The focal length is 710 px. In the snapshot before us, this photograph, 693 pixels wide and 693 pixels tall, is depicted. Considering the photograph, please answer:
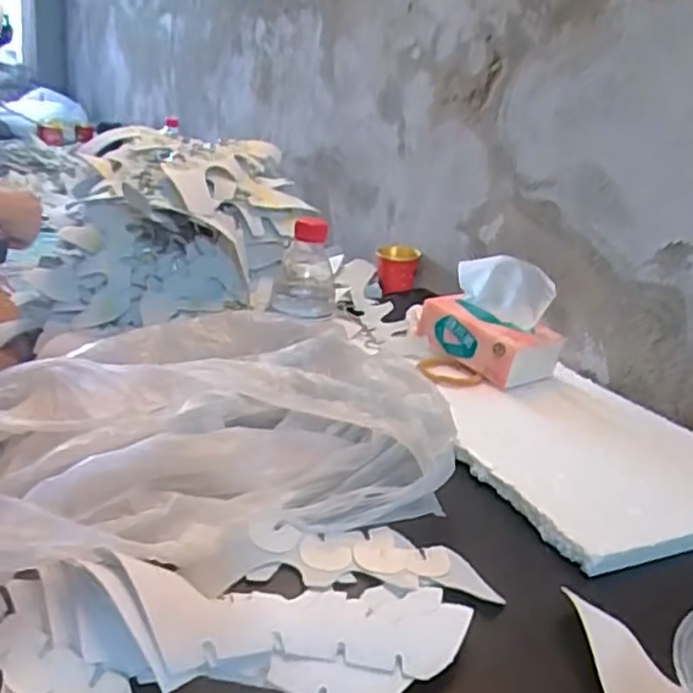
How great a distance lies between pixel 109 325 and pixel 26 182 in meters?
1.032

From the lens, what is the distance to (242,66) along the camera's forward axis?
4.971 feet

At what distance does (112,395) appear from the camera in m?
0.543

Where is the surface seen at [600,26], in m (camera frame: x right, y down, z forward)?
(0.280, -0.352, 0.778)

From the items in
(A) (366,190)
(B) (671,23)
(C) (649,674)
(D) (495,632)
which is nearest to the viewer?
(C) (649,674)

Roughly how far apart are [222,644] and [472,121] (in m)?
0.796

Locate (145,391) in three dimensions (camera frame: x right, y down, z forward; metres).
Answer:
(-0.156, 0.035, 0.549)

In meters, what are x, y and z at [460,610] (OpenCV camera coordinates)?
(0.069, 0.160, 0.429)

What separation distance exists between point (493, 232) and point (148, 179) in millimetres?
447

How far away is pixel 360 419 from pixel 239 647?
202mm

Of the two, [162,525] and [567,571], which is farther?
[567,571]

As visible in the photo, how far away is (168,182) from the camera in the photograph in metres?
0.739

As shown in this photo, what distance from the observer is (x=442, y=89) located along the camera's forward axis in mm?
972

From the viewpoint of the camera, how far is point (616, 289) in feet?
2.583

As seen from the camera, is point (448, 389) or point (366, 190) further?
point (366, 190)

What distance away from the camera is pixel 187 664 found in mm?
359

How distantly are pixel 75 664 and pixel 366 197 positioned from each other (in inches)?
37.11

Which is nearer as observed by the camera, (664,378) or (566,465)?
(566,465)

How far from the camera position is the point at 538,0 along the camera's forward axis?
828 millimetres

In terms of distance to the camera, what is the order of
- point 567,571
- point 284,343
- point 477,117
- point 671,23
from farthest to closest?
1. point 477,117
2. point 671,23
3. point 284,343
4. point 567,571

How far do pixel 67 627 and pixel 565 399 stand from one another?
555mm

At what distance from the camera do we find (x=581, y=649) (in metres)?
0.437

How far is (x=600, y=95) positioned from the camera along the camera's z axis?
78.0cm
